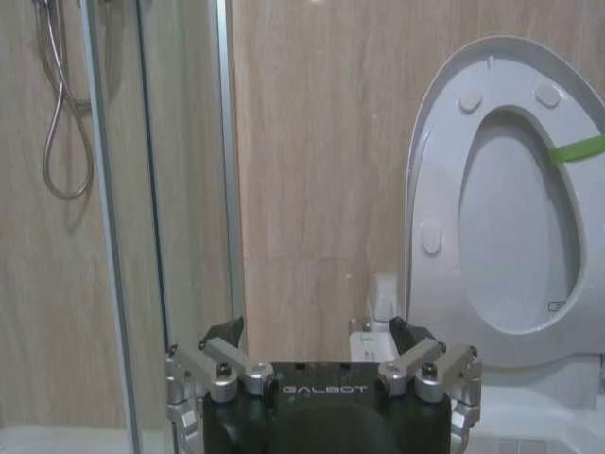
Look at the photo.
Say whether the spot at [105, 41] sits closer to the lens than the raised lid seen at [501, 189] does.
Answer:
Yes
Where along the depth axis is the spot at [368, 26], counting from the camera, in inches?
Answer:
Approx. 32.5 in
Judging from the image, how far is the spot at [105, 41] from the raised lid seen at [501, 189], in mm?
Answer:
Approx. 702 mm
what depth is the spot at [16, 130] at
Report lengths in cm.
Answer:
Approx. 92.6 cm
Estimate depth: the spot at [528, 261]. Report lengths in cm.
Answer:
Approx. 57.7 cm
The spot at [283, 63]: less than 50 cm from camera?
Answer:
No
